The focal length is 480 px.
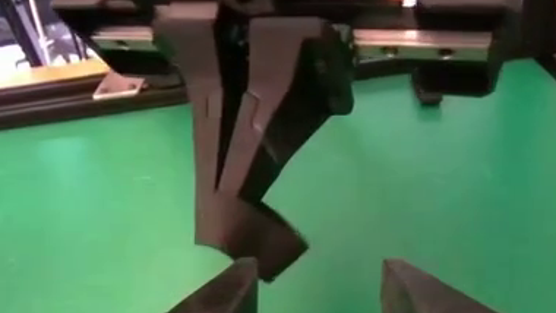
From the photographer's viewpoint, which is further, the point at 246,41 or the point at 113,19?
the point at 113,19

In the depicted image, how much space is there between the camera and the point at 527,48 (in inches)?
18.37

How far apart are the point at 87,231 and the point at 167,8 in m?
0.22

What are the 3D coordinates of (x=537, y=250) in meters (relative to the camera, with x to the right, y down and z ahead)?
(0.153, 0.055, 0.273)

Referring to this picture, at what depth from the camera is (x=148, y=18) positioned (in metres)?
0.21

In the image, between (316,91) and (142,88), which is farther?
(142,88)

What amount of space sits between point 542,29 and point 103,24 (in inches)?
16.19

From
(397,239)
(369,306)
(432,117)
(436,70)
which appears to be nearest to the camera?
(436,70)

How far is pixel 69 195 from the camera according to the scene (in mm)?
389

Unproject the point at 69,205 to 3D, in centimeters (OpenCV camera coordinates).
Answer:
(-16.7, 3.9, 37.7)

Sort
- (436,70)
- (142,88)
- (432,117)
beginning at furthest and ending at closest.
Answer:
1. (142,88)
2. (432,117)
3. (436,70)

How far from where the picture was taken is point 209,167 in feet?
0.56

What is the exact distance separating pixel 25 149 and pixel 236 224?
1.249 ft

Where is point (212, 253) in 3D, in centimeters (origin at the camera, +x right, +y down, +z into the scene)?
(-4.3, 6.4, 31.0)

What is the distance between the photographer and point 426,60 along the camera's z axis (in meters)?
0.19

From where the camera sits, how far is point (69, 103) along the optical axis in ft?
1.65

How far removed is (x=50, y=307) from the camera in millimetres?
289

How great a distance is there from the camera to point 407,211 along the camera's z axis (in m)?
0.32

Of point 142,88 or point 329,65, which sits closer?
point 329,65

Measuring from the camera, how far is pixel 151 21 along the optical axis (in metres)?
0.21

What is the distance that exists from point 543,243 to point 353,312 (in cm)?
12.3

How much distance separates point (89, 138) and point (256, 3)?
339 mm

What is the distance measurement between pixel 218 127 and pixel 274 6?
0.158 feet
